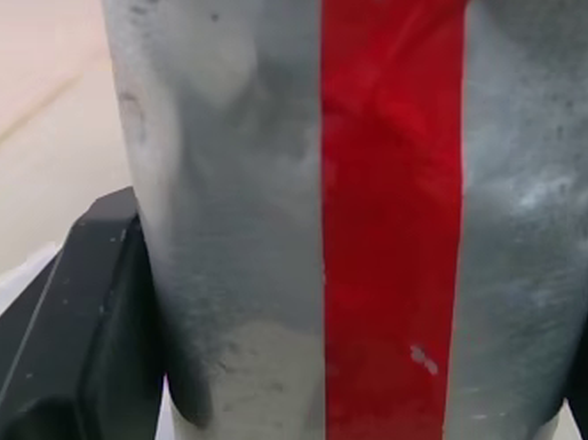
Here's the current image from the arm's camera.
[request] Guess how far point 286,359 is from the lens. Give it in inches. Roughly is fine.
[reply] 3 inches
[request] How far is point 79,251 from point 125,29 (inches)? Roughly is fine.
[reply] 1 inch
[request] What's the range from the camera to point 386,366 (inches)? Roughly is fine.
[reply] 3 inches
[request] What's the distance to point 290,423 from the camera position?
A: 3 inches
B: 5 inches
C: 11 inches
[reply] A
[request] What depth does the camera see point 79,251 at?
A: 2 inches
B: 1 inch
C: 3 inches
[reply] C
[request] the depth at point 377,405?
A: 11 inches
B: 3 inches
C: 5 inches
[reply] B
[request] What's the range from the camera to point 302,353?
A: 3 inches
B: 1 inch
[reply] A
